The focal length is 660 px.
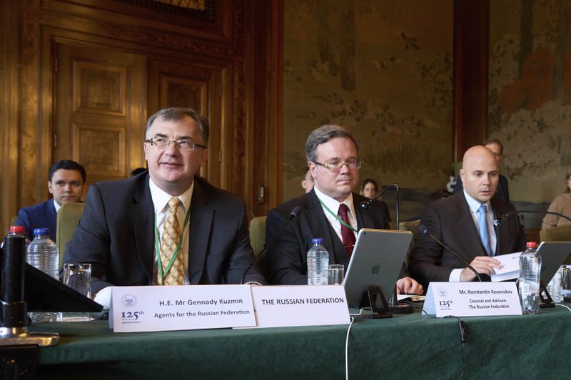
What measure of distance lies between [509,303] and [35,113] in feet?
16.3

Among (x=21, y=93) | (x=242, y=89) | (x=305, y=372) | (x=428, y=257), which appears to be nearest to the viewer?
(x=305, y=372)

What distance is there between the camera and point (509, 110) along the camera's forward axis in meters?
8.52

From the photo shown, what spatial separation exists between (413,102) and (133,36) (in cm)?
389

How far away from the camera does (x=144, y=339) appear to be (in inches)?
58.4

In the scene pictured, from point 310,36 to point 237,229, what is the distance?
5.45 meters

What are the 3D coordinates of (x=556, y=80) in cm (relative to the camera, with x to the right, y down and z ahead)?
(326, -132, 791)

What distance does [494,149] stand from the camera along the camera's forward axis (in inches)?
249

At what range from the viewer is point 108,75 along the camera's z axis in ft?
21.1

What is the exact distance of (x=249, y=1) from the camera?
23.9 ft

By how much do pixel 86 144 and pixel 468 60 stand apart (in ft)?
17.6

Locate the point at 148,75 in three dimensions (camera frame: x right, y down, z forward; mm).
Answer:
(-1390, -1156, 6652)

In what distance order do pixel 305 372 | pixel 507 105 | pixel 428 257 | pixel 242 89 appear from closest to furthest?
pixel 305 372 < pixel 428 257 < pixel 242 89 < pixel 507 105

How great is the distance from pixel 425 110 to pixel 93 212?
22.6 ft

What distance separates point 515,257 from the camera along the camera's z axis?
113 inches

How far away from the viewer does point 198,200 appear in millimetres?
2729

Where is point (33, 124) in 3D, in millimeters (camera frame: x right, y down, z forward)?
(-2294, -597, 5977)

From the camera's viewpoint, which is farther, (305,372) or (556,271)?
(556,271)

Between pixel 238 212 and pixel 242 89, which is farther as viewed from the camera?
pixel 242 89

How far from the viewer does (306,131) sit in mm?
7699

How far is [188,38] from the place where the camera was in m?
6.88

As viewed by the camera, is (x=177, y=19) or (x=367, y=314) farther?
(x=177, y=19)

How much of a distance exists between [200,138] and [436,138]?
6.65 metres
